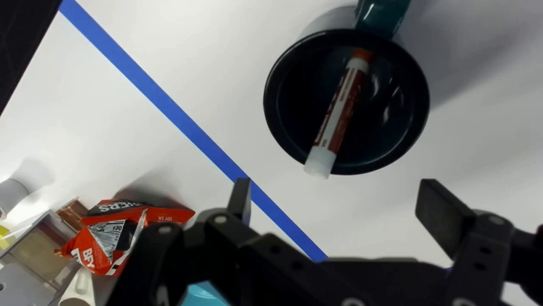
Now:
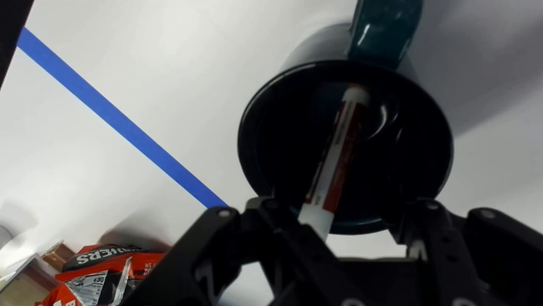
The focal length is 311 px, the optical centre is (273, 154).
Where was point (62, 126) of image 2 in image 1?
[91, 87]
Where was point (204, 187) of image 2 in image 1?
[217, 148]
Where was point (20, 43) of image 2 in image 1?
[62, 8]
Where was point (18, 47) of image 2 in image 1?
[60, 12]
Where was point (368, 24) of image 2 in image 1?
[372, 4]
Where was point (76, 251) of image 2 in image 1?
[91, 207]
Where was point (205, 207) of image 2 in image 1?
[219, 169]
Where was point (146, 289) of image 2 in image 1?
on the gripper
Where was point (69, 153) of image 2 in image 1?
[94, 113]
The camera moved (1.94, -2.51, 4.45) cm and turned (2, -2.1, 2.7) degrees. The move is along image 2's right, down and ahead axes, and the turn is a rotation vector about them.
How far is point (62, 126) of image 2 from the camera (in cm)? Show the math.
Match in image 1: (91, 87)
Lens distortion: small
Without the rotation = (91, 87) rotated by (-2, 2.1, -2.7) degrees = (104, 108)
Parallax in x = 104 − 62 = 42 px
Pixels from centre = 104 − 273 = -169 px
Depth = (focal length × move right − pixels from centre × move ahead) ÷ parallax = (311 × 1.94 − (-169) × 4.45) ÷ 42 = (603.34 − (-752.05)) ÷ 42 = 1355.39 ÷ 42 = 32.3 cm
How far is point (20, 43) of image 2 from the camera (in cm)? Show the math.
Match in image 1: (62, 8)
Lens distortion: small
Without the rotation = (62, 8) rotated by (-2, 2.1, -2.7) degrees = (75, 34)
Parallax in x = 75 − 20 = 55 px
Pixels from centre = 75 − 273 = -198 px
Depth = (focal length × move right − pixels from centre × move ahead) ÷ parallax = (311 × 1.94 − (-198) × 4.45) ÷ 55 = (603.34 − (-881.1)) ÷ 55 = 1484.44 ÷ 55 = 27.0 cm
